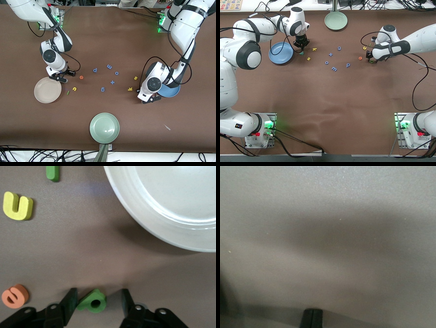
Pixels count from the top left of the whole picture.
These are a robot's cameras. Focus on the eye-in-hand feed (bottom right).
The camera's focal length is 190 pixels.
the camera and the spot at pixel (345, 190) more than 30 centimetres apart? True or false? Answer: false
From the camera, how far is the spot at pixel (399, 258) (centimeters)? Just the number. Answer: 14
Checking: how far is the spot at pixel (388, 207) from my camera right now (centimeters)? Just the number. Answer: 13
